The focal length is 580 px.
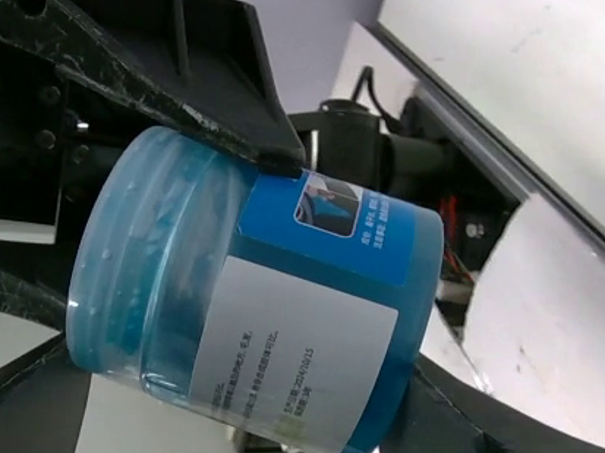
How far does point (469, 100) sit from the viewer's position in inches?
20.04

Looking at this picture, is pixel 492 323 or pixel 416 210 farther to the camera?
pixel 492 323

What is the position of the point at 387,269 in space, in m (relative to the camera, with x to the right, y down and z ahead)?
(0.016, 0.008, 0.113)

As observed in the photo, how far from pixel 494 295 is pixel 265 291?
1.228 ft

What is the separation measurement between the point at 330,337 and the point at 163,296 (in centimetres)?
3.3

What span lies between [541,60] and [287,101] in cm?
39.1

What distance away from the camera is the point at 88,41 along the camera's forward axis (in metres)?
0.138

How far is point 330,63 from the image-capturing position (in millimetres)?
749

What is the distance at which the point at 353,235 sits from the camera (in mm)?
115

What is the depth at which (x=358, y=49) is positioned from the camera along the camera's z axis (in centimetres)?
71.5

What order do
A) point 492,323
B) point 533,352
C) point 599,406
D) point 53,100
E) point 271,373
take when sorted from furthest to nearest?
point 492,323, point 533,352, point 599,406, point 53,100, point 271,373

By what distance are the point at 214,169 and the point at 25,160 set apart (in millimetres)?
108

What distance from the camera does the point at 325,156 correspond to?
44.6 centimetres

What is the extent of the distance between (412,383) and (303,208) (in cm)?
4.0

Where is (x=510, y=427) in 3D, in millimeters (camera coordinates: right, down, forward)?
(31, 30, 85)

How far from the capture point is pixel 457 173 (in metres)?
0.493

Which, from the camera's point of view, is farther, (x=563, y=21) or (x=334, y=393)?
(x=563, y=21)

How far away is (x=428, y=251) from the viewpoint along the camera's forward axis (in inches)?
4.64

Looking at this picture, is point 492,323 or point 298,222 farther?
point 492,323

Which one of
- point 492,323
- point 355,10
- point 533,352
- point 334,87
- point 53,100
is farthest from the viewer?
point 334,87

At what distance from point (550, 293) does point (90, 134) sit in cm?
32.3

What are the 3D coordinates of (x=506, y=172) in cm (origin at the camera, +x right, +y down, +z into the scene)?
(14.8, -3.9, 43.9)

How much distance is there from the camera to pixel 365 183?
44.8 cm
